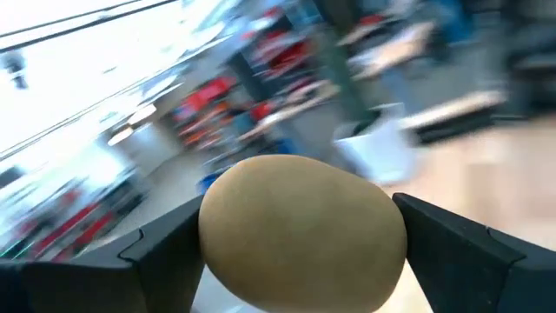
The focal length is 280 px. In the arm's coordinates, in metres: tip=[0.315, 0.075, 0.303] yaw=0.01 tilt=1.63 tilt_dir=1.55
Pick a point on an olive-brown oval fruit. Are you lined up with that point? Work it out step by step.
Olive-brown oval fruit: pixel (302, 234)
Where the gripper would land if it went straight down: below the picture
Gap right in the picture ≈ 0.001 m
Gap up in the picture ≈ -0.031 m (measured parallel to the ground, though from here the point appears above the landing spot)
Picture right, in the arm's axes = (cos(yaw), sin(yaw)) = (cos(0.01), sin(0.01)) = (1.000, 0.010)
Picture up, in the arm's axes = (-sin(yaw), cos(yaw)) = (-0.010, 1.000)
Move = gap right × picture right + gap up × picture up = 0.001 × (1.000, 0.010) + (-0.031) × (-0.010, 1.000) = (0.001, -0.031) m
Goal = tip + move = (0.315, 0.075) + (0.001, -0.031) = (0.316, 0.044) m
Distance to move = √(0.001² + (-0.031)²) = 0.031 m
Lined up (within 0.02 m)? 0.031 ≥ 0.02, so no
